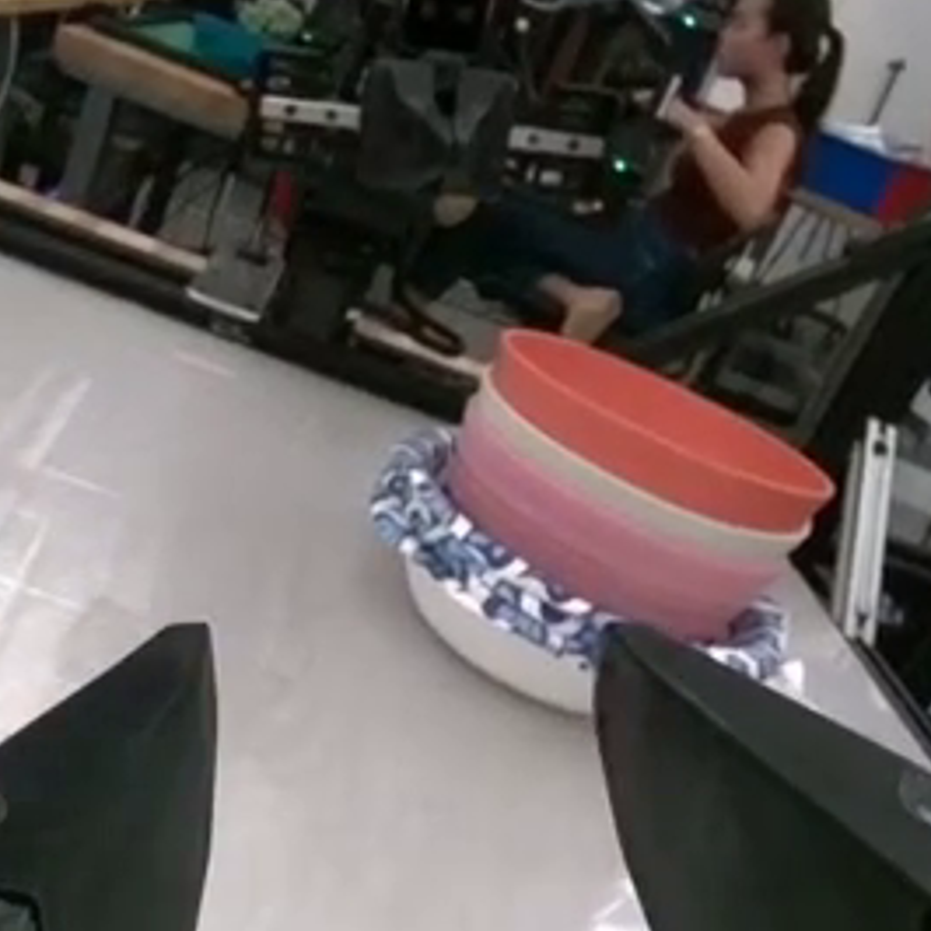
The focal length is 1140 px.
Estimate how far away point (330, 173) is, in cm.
59.1
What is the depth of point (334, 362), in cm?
76.1
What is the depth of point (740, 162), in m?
2.38
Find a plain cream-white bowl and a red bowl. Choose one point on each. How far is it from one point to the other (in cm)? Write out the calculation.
Plain cream-white bowl: pixel (722, 540), depth ~ 43.5 cm
Red bowl: pixel (715, 470), depth ~ 42.8 cm
Difference across the image ~ 2.7 cm
Depth difference = 43.5 - 42.8 = 0.7 cm
Total distance = sqrt(difference across the image**2 + depth difference**2) = sqrt(2.7**2 + 0.7**2) = 2.8 cm
